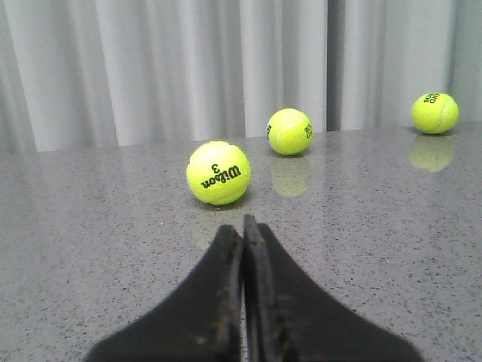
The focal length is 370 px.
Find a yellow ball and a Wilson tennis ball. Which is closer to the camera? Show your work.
Yellow ball: at (218, 173), depth ≈ 36.8 cm
Wilson tennis ball: at (288, 130), depth ≈ 51.9 cm
Comparison: 36.8 < 51.9
Closer to the camera: yellow ball
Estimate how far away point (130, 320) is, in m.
0.24
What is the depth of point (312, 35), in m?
0.63
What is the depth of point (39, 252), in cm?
33.2
